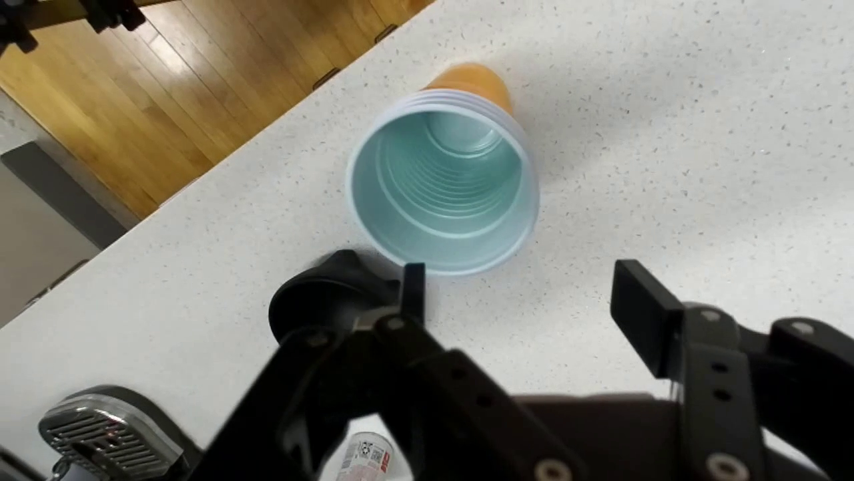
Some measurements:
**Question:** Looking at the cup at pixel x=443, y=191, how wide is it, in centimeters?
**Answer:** 9.7 centimeters

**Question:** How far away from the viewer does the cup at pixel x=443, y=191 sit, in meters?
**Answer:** 0.308 meters

